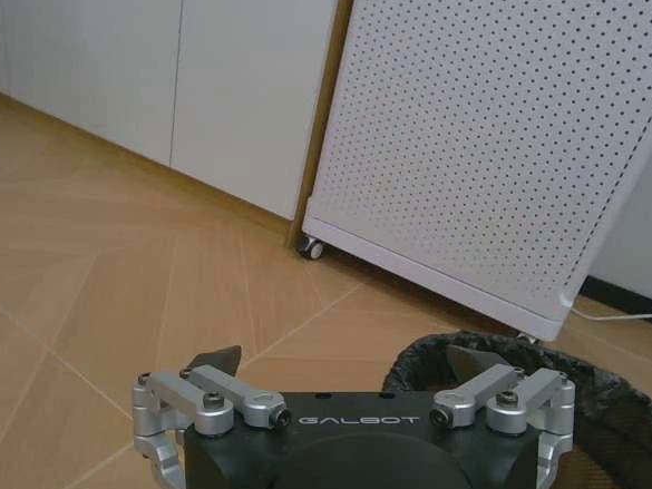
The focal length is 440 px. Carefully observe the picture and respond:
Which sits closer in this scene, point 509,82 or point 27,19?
point 509,82

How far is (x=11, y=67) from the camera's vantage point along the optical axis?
1421mm

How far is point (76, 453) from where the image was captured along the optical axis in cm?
46.0

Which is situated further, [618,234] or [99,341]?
[618,234]

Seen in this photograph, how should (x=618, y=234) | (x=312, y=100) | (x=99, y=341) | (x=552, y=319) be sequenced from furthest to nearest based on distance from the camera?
(x=618, y=234), (x=312, y=100), (x=552, y=319), (x=99, y=341)

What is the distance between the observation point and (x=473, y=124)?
763 mm

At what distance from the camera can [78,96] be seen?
1.278 meters

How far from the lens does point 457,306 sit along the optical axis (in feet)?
3.134

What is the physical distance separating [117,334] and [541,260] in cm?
69.9

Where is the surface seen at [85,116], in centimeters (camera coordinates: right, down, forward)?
(-70.8, -37.7, 128.7)

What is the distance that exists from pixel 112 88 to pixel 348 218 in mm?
776

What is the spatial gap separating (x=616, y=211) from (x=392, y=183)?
1.237ft

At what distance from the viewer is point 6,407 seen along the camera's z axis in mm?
493

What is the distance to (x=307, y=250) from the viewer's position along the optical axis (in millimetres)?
995

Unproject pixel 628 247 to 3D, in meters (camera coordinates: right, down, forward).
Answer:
(0.760, 0.009, 1.102)

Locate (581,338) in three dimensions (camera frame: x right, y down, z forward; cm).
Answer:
(56.1, 20.6, 95.8)

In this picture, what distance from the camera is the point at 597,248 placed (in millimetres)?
730

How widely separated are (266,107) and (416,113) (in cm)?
33.4

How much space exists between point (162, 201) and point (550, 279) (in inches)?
35.96

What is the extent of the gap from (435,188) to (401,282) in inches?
10.49

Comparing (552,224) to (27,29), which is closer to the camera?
(552,224)

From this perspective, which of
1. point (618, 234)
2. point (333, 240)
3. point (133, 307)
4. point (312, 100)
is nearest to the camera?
point (133, 307)

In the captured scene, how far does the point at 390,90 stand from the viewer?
82.4 centimetres
